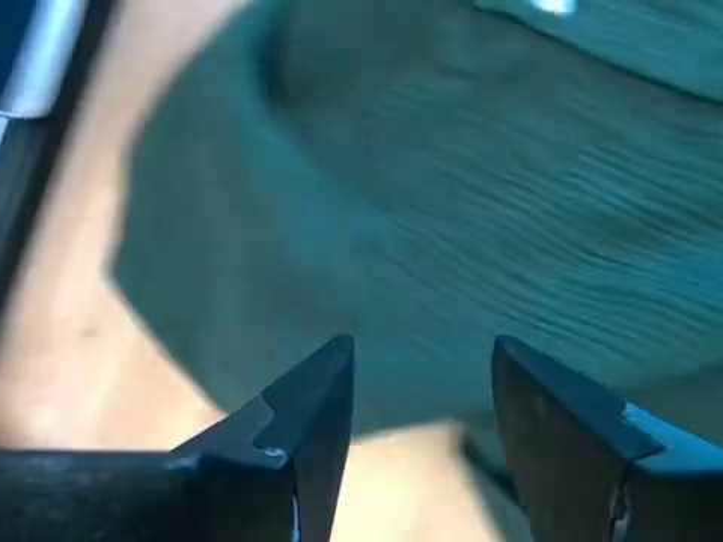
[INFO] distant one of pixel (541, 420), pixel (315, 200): Pixel (315, 200).
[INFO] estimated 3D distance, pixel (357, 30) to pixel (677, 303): 185 millimeters.
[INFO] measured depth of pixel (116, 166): 284 millimeters.
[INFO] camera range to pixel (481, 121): 218 millimeters.
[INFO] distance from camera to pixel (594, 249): 194 millimeters.
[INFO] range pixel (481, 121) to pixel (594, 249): 74 millimeters.
